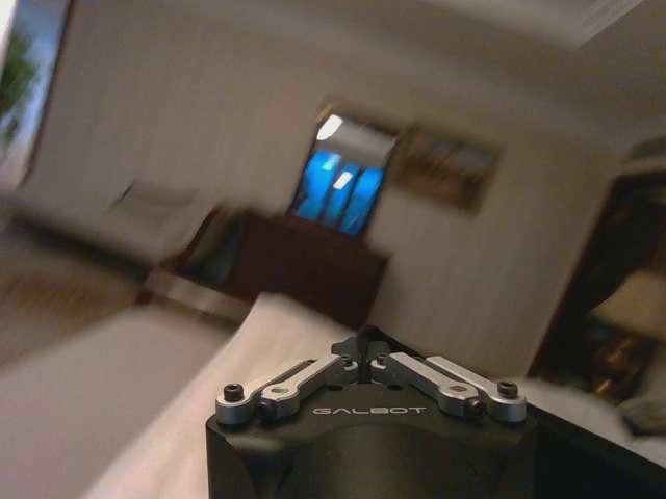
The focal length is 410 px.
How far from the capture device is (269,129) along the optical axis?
3.468 m

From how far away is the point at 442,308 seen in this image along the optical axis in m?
3.564

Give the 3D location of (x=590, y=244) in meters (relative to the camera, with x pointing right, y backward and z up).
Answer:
(2.079, -3.297, 0.085)

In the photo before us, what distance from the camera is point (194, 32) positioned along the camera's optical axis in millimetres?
3408

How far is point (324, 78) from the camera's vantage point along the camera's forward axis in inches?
133.77

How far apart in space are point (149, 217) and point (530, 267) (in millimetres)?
3279

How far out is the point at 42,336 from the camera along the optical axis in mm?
2041

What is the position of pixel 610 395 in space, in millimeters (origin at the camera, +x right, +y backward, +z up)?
(1547, -2273, -786)

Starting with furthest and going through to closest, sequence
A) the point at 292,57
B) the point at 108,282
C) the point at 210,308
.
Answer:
1. the point at 292,57
2. the point at 108,282
3. the point at 210,308

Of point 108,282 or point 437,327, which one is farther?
point 437,327

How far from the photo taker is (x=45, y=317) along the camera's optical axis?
220.0cm

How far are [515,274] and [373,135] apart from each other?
5.567 feet

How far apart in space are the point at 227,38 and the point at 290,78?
2.047 ft

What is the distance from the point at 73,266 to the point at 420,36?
307.3 cm

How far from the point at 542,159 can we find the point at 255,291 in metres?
2.579

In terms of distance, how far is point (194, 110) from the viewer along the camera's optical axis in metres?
3.482

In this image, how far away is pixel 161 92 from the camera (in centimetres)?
347.9

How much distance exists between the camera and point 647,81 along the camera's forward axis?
2.558 m

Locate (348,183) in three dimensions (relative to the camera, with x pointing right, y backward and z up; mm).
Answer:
(120, -3464, 606)

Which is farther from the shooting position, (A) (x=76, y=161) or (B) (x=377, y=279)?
(A) (x=76, y=161)

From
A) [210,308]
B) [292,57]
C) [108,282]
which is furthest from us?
[292,57]

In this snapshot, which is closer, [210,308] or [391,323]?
[210,308]

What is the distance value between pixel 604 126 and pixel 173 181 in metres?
3.622
